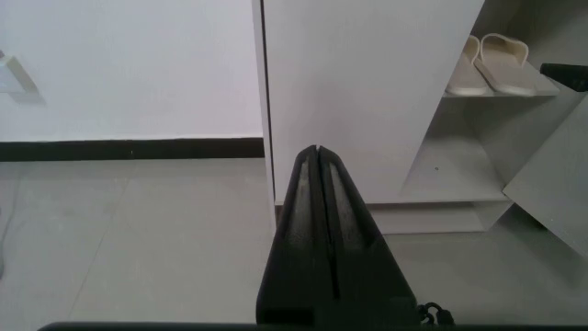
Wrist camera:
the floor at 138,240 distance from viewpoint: 22 in
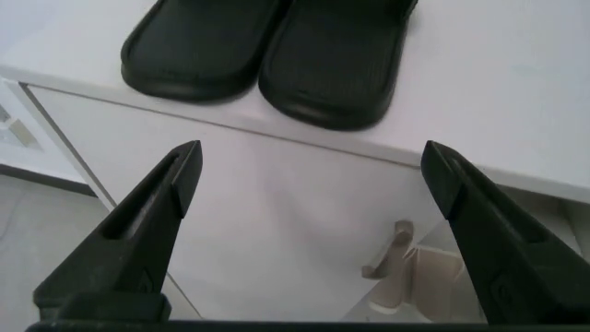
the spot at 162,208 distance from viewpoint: 3 in
